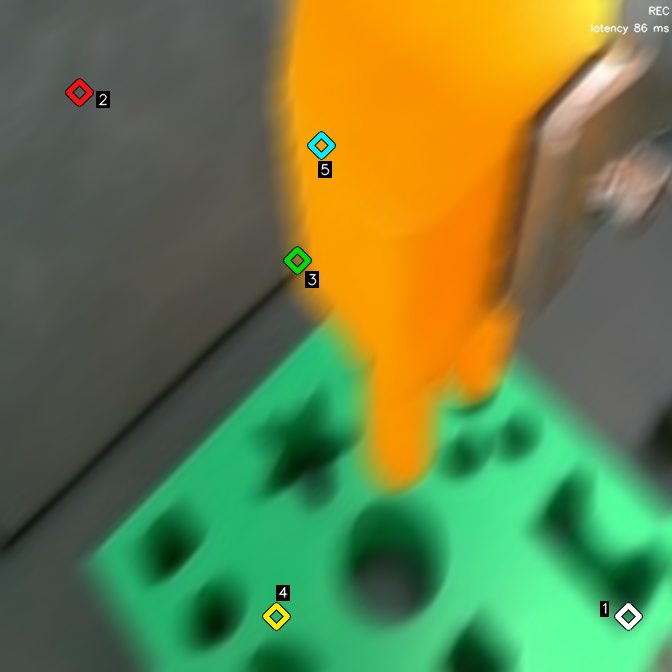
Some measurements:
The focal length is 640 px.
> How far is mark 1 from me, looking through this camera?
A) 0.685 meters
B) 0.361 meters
B
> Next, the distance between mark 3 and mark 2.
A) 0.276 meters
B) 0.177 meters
B
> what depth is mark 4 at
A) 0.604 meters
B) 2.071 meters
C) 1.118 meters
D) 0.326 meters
D
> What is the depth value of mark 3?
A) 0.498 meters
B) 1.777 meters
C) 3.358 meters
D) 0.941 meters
A
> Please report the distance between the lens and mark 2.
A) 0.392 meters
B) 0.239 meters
A
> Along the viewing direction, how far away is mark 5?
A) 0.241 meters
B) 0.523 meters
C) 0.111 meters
C
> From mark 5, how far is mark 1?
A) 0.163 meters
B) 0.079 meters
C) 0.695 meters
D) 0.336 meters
D
